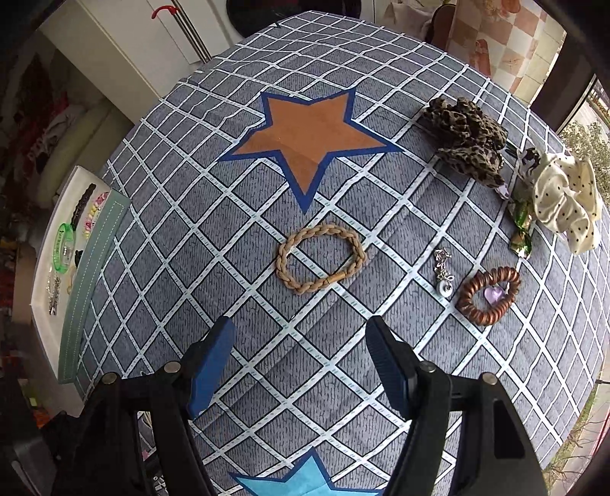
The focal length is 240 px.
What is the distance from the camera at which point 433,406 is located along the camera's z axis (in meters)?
0.051

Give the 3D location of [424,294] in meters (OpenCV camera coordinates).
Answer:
(0.090, 0.025, 0.150)

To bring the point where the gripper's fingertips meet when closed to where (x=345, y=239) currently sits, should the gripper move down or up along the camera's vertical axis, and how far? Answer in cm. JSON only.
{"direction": "up", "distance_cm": 5.2}

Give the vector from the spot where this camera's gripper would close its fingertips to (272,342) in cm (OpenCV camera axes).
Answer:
(-2.0, 2.2, 3.3)

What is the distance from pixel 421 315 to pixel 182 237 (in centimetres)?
20.8

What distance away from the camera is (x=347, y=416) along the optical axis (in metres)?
0.140

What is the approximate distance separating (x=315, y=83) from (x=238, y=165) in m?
0.138

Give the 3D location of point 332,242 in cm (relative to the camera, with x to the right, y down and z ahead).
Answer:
(2.5, -1.3, 17.1)

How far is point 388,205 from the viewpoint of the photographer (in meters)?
0.170

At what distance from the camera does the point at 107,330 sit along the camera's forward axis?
194 mm

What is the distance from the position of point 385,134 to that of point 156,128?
0.306 metres

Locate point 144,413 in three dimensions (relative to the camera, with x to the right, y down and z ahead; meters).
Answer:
(-0.160, 0.159, 0.165)

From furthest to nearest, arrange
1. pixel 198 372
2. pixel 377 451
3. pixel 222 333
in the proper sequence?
pixel 377 451
pixel 222 333
pixel 198 372

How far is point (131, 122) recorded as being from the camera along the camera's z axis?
971 millimetres

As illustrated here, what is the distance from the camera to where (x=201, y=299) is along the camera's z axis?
18.0 centimetres

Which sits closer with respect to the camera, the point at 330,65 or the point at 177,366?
the point at 177,366

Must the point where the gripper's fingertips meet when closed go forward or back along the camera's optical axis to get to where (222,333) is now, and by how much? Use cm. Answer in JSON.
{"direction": "back", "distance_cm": 3.3}

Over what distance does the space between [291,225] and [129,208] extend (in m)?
0.207

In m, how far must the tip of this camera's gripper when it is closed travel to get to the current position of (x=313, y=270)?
0.050

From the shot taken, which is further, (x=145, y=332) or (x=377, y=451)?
(x=145, y=332)

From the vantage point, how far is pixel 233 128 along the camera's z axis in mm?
214

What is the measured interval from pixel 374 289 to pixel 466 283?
0.074 metres

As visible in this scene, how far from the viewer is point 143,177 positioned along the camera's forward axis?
232 mm

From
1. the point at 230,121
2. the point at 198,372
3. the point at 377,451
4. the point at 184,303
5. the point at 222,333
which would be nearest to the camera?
the point at 198,372

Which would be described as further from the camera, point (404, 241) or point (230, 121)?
point (230, 121)

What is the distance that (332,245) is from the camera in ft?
0.561

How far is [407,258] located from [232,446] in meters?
0.211
